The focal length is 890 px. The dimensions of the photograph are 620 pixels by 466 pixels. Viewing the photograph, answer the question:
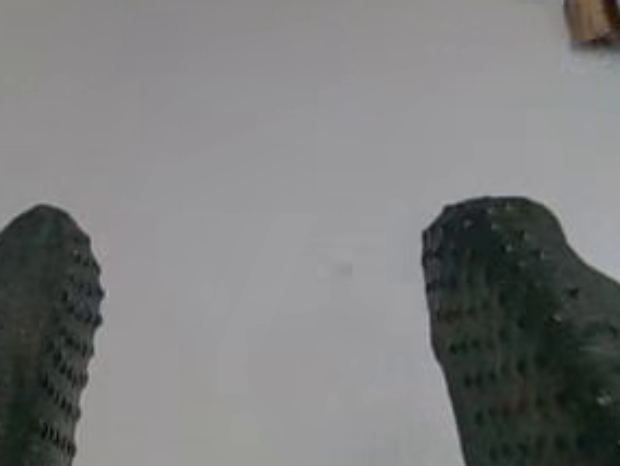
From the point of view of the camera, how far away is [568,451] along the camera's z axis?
71mm

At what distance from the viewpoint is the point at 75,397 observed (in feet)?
0.294

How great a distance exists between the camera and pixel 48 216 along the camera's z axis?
96 mm

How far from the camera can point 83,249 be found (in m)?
0.097

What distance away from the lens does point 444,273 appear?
0.101m

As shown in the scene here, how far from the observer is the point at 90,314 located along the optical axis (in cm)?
10.1

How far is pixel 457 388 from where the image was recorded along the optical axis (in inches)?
3.78

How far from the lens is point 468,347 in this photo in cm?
9.3
